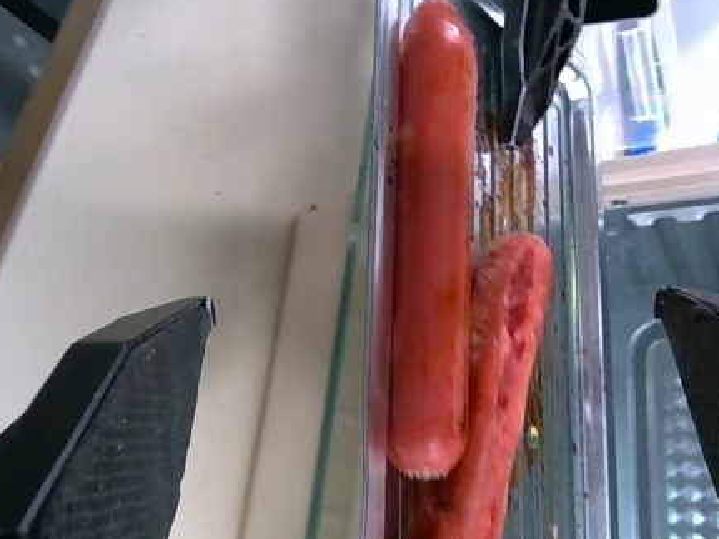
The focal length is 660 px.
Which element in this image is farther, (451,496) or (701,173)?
(701,173)

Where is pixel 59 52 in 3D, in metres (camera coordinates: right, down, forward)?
(-0.089, -0.065, 0.199)

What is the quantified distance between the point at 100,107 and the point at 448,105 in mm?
103

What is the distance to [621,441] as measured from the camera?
43.8 centimetres

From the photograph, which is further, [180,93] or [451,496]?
[180,93]

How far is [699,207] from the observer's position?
35.9cm

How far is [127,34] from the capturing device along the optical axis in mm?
197

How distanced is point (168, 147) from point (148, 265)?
0.125ft

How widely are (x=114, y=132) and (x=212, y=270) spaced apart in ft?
0.167

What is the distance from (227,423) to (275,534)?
0.133 feet

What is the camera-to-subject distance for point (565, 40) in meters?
0.190

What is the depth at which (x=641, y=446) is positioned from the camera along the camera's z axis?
43.5cm

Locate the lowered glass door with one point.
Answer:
(323, 523)

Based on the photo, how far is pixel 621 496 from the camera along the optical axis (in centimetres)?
43.1

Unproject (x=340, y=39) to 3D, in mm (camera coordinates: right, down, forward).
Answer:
(-8, -99, 280)

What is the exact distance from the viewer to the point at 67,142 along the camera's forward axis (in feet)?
0.585

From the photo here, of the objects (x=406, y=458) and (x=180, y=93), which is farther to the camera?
(x=180, y=93)

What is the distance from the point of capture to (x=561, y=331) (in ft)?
0.753
